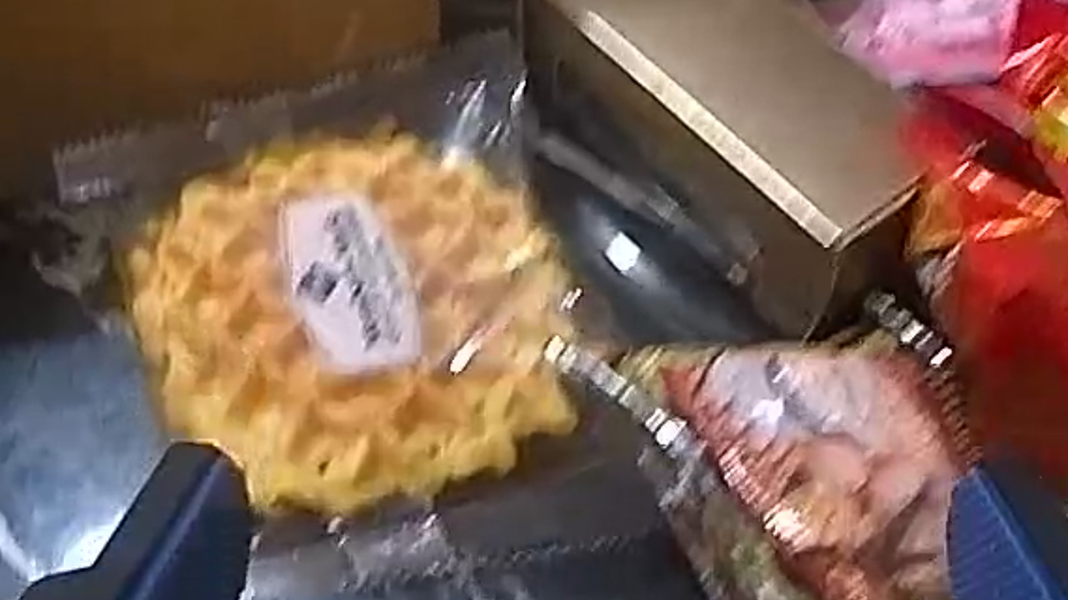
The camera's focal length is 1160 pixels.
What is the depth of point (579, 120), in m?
0.266
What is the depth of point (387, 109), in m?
0.252
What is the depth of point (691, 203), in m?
0.241
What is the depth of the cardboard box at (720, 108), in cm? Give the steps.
True size ≈ 5.1 cm
Opposite edges: (656, 177), (814, 11)
Apparent size = √((814 - 656)² + (177 - 11)²) = 229 px
Distance from the camera = focal length · true size / apparent size = 1160 · 5.1 / 229 = 25.8 cm
